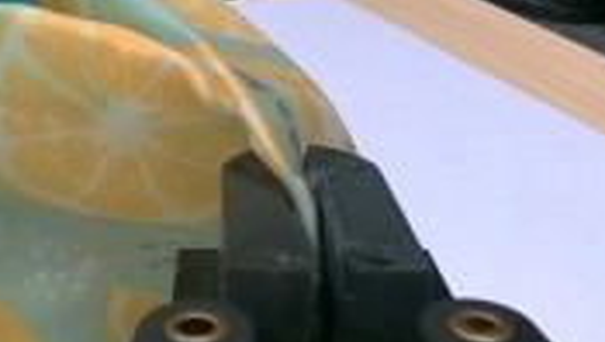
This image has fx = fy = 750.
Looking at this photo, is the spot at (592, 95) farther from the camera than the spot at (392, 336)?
Yes
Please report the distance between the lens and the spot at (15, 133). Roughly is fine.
Approx. 116 mm
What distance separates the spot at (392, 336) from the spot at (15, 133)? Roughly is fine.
Approx. 70 mm
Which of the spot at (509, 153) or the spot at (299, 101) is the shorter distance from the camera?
The spot at (299, 101)
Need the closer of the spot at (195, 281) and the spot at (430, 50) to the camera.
The spot at (195, 281)
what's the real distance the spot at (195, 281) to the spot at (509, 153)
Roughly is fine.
Approx. 374 mm
